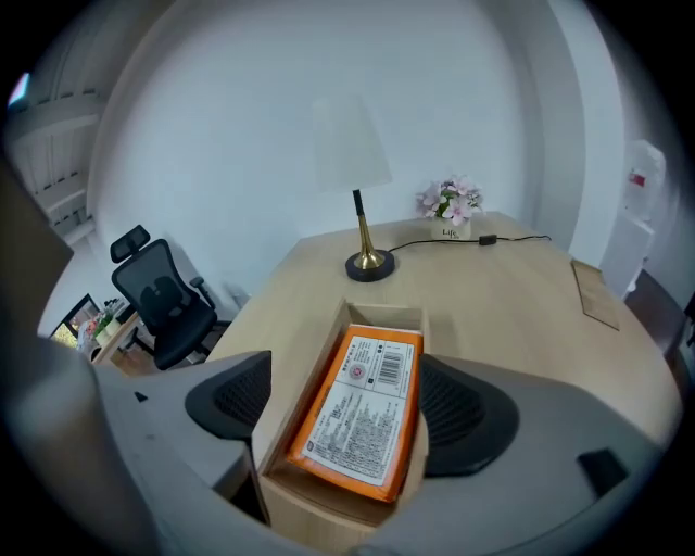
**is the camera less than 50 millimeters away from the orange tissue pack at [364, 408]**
Nope.

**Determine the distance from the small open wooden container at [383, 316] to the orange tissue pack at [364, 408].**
131 millimeters.

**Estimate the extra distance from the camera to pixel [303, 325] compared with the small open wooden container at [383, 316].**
93 millimeters.

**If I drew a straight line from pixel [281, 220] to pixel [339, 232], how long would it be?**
315 millimeters.

